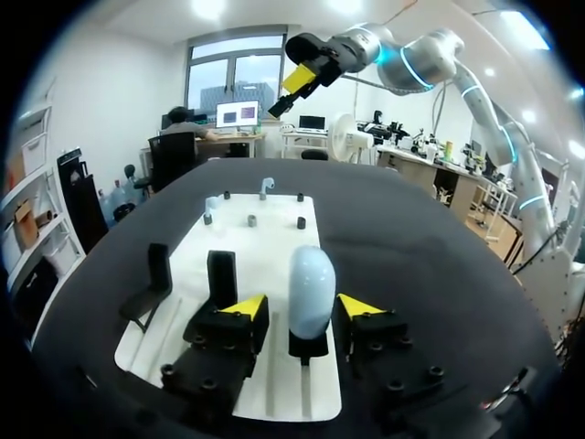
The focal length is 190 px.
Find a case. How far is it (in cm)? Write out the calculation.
Pixel: (311, 273)
Edge pixels: (288, 292), (335, 292)
Apparent span = 335 − 288 = 47 px
True span ≈ 2.2 cm
Distance = focal length × true span ÷ apparent span = 190 × 2.2 ÷ 47 = 8.9 cm
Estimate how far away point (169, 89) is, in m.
1.872
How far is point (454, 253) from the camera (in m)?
0.205
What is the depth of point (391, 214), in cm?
29.9
